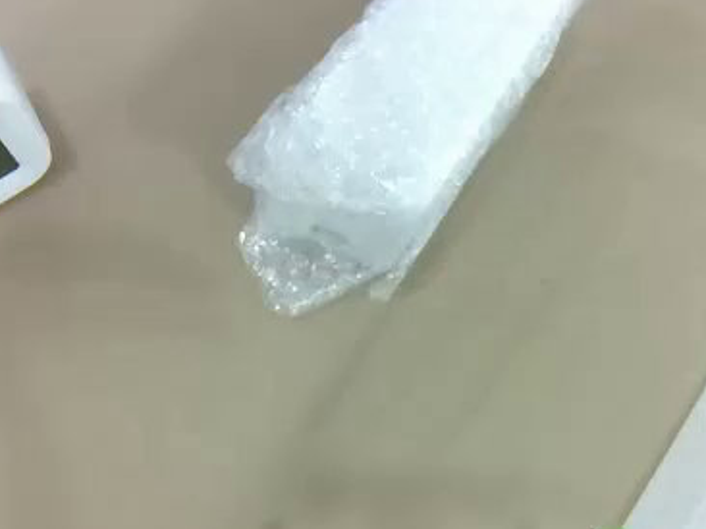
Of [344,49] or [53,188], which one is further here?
[53,188]

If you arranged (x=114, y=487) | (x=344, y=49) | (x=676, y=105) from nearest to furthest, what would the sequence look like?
(x=344, y=49) → (x=114, y=487) → (x=676, y=105)

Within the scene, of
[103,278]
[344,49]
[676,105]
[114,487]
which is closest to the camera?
[344,49]

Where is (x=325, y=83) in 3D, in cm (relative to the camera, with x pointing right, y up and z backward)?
(-0.9, 5.5, -20.8)

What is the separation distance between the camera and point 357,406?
0.855 ft

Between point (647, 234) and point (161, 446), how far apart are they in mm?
222

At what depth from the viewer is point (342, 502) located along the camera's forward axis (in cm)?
25.0

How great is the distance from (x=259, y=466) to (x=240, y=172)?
0.355 feet

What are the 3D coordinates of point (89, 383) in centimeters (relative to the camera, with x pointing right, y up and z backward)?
(-10.0, -4.3, -25.2)

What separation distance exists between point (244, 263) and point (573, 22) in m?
0.196

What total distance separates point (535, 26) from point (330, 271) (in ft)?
0.372

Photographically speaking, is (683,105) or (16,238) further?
(683,105)

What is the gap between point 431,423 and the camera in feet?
0.858

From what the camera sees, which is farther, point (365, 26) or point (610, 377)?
point (610, 377)

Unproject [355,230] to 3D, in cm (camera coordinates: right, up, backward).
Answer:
(0.1, 1.1, -21.8)

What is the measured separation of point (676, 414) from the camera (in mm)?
273

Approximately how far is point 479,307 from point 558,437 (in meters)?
0.061

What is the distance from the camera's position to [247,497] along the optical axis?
0.812ft

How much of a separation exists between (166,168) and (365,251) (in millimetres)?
95

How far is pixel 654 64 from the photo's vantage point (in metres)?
0.319

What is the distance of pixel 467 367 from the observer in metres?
0.269

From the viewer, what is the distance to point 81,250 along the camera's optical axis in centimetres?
26.5

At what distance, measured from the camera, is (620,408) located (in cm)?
27.1
